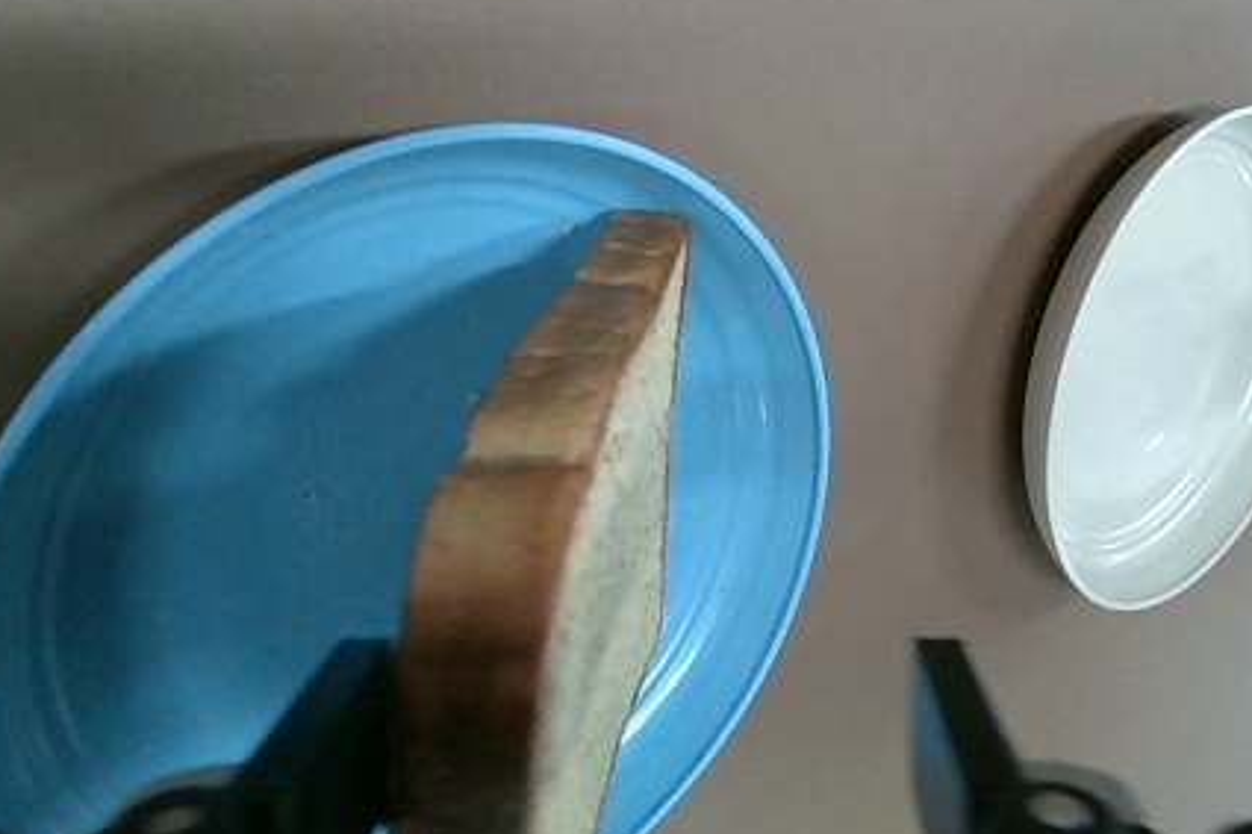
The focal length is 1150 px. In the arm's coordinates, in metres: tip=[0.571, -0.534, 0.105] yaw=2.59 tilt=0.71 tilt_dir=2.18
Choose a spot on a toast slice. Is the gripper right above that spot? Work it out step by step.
Toast slice: at (534, 584)
Where the gripper would land: (594, 628)
Gap right in the image ≈ -0.020 m
Gap up in the image ≈ 0.029 m
Image right, in the arm's axes = (cos(yaw), sin(yaw)) = (cos(2.59), sin(2.59)) = (-0.852, 0.524)
Image up, in the arm's axes = (-sin(yaw), cos(yaw)) = (-0.524, -0.852)
Move = gap right × image right + gap up × image up = -0.020 × (-0.852, 0.524) + 0.029 × (-0.524, -0.852) = (0.002, -0.035) m
Goal = tip + move = (0.571, -0.534) + (0.002, -0.035) = (0.573, -0.569) m
Length of the move = √(0.002² + (-0.035)²) = 0.035 m
Lined up (within 0.02 m)? 0.035 ≥ 0.02, so no
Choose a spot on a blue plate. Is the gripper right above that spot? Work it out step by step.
Blue plate: at (195, 505)
Where the gripper would land: (594, 628)
Gap right in the image ≈ -0.037 m
Gap up in the image ≈ -0.007 m (measured parallel to the ground, though from here the point appears above the landing spot)
Image right, in the arm's axes = (cos(yaw), sin(yaw)) = (cos(2.59), sin(2.59)) = (-0.852, 0.524)
Image up, in the arm's axes = (-sin(yaw), cos(yaw)) = (-0.524, -0.852)
Move = gap right × image right + gap up × image up = -0.037 × (-0.852, 0.524) + (-0.007) × (-0.524, -0.852) = (0.035, -0.013) m
Goal = tip + move = (0.571, -0.534) + (0.035, -0.013) = (0.606, -0.547) m
Length of the move = √(0.035² + (-0.013)²) = 0.037 m
Lined up (within 0.02 m)? 0.037 ≥ 0.02, so no
